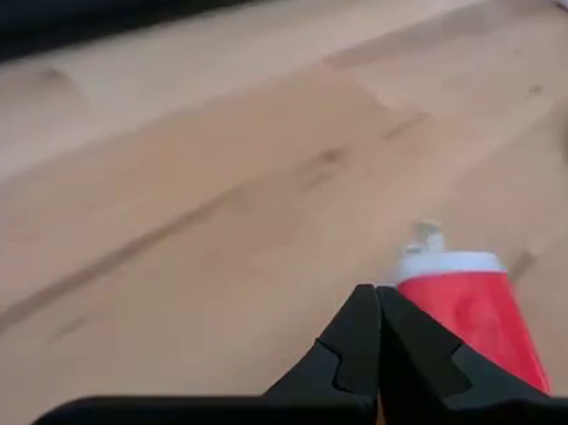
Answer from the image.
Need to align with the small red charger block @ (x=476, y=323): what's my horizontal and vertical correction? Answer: right: 24 millimetres, down: 1 millimetre
